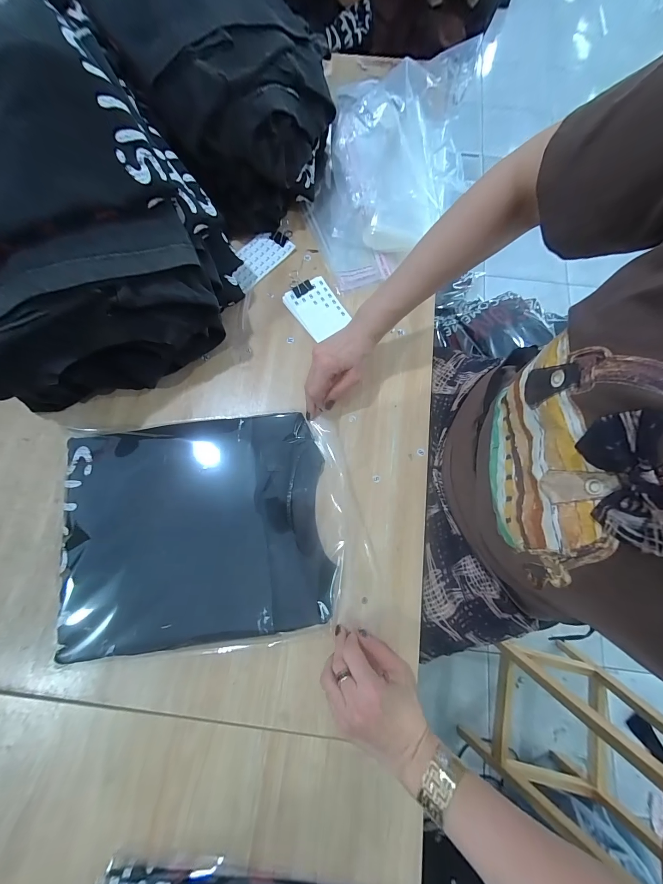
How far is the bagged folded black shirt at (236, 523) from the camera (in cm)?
39.5
